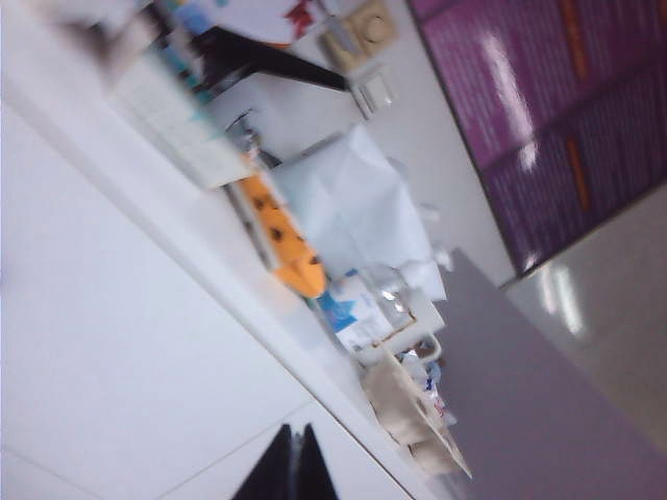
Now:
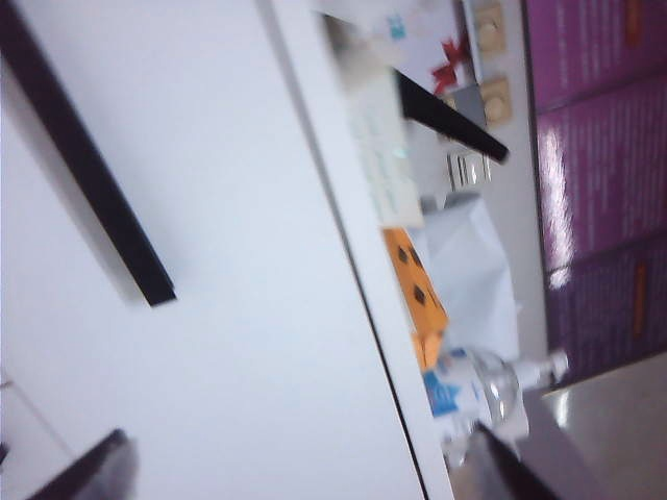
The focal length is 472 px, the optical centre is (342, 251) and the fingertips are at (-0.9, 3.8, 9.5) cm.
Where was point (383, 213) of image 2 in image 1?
[205, 175]
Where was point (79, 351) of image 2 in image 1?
out of view
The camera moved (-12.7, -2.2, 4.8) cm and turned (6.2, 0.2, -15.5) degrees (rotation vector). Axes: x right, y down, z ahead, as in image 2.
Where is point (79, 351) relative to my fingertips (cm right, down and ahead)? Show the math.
In image 1: out of view, so can't triangulate
Depth by eye ≈ 24.9 cm
Right of the camera ≈ -13.7 cm
Down from the camera ≈ 5.3 cm
Offset = (right, down, depth) - fingertips = (-13.7, 5.3, 24.9) - (-0.9, 3.8, 9.5) = (-12.8, 1.5, 15.4) cm
Would the fingertips close on that exact spot? no
